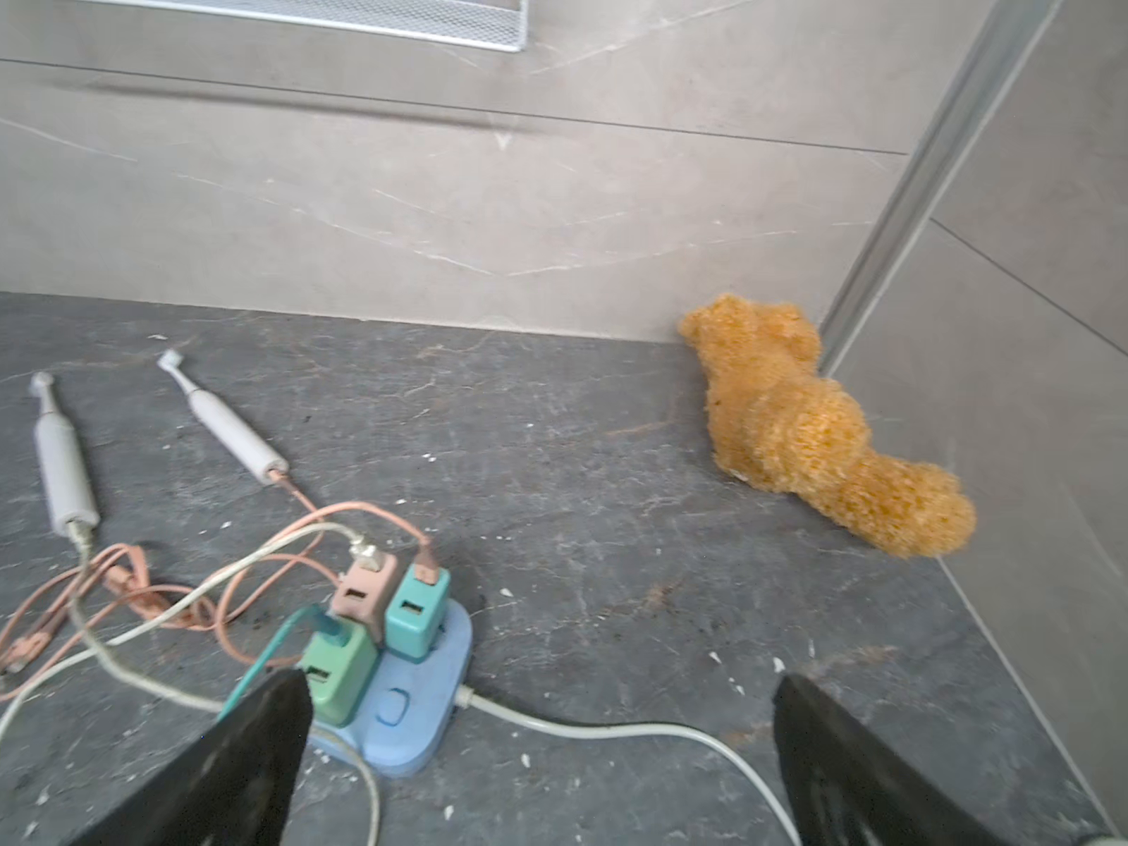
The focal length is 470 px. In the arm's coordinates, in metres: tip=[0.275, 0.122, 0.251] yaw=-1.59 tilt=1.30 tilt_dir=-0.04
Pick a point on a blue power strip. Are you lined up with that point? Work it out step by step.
Blue power strip: pixel (407, 703)
Spot straight below the gripper: below the image
Gap right in the image ≈ -0.066 m
Gap up in the image ≈ 0.067 m
Image right, in the arm's axes = (cos(yaw), sin(yaw)) = (cos(-1.59), sin(-1.59)) = (-0.019, -1.000)
Image up, in the arm's axes = (-sin(yaw), cos(yaw)) = (1.000, -0.019)
Move = gap right × image right + gap up × image up = -0.066 × (-0.019, -1.000) + 0.067 × (1.000, -0.019) = (0.068, 0.065) m
Goal = tip + move = (0.275, 0.122) + (0.068, 0.065) = (0.343, 0.187) m
Distance to move = √(0.068² + 0.065²) = 0.094 m
Lined up (within 0.02 m)? 0.094 ≥ 0.02, so no
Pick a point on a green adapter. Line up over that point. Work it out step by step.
Green adapter: pixel (335, 663)
Spot straight below the gripper: below the image
Gap right in the image ≈ -0.098 m
Gap up in the image ≈ 0.068 m
Image right, in the arm's axes = (cos(yaw), sin(yaw)) = (cos(-1.59), sin(-1.59)) = (-0.019, -1.000)
Image up, in the arm's axes = (-sin(yaw), cos(yaw)) = (1.000, -0.019)
Move = gap right × image right + gap up × image up = -0.098 × (-0.019, -1.000) + 0.068 × (1.000, -0.019) = (0.070, 0.097) m
Goal = tip + move = (0.275, 0.122) + (0.070, 0.097) = (0.345, 0.219) m
Distance to move = √(0.070² + 0.097²) = 0.120 m
Lined up before the move (within 0.02 m)? 0.120 ≥ 0.02, so no
